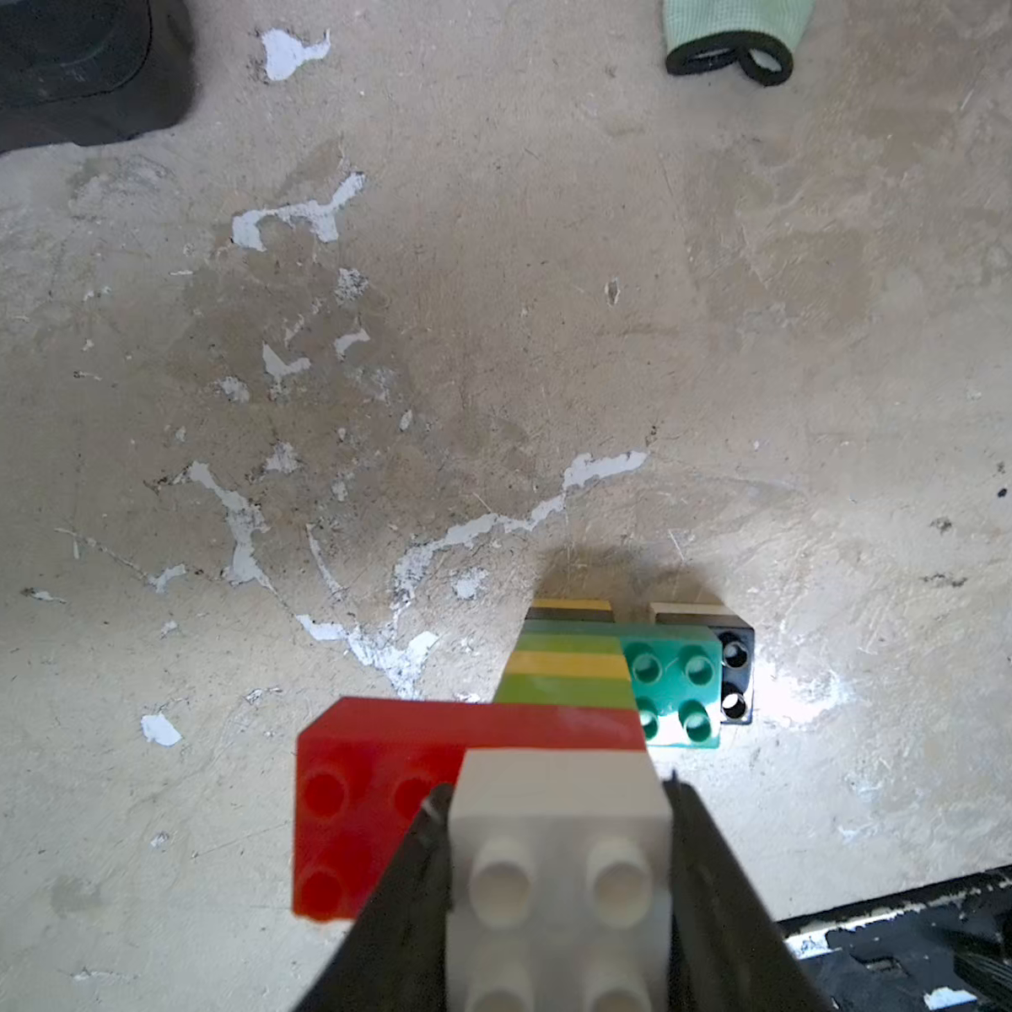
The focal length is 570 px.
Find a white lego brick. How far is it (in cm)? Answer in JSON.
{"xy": [558, 816], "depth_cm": 7.6}
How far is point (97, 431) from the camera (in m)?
0.24
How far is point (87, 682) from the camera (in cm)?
23.9
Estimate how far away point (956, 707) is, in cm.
23.2
